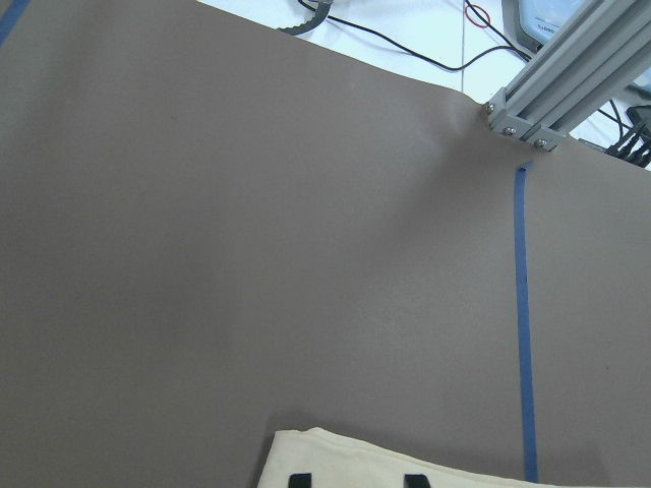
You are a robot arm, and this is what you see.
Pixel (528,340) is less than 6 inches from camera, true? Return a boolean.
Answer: False
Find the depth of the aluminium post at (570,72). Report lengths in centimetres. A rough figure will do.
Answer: 35
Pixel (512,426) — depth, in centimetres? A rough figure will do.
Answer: 31
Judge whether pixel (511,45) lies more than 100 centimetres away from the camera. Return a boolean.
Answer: False
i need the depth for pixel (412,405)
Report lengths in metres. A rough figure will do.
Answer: 0.29
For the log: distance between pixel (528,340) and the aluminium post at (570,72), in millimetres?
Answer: 199
